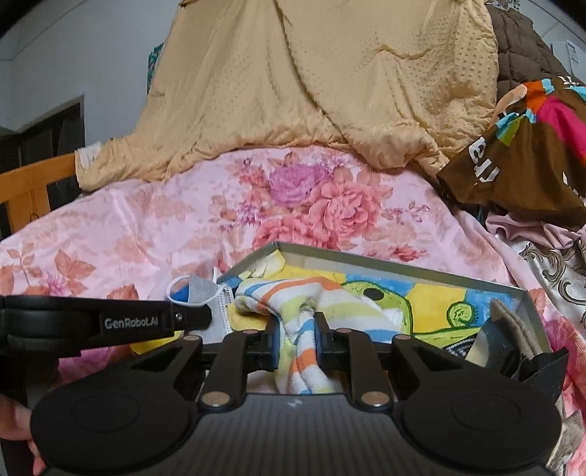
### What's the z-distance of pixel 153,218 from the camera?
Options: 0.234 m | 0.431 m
0.431 m

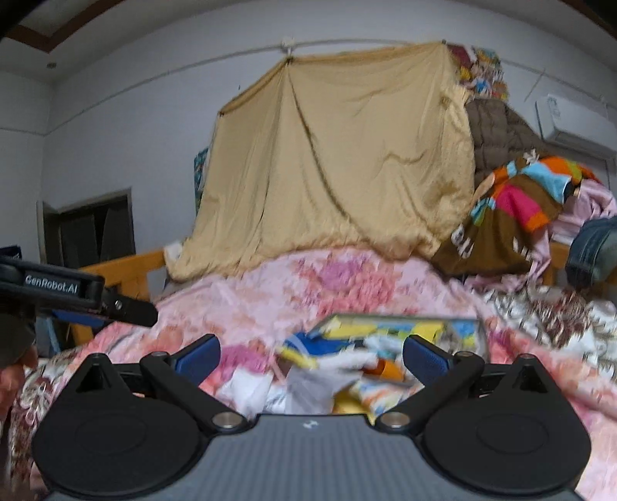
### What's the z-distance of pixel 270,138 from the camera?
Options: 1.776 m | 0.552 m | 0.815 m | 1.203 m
1.203 m

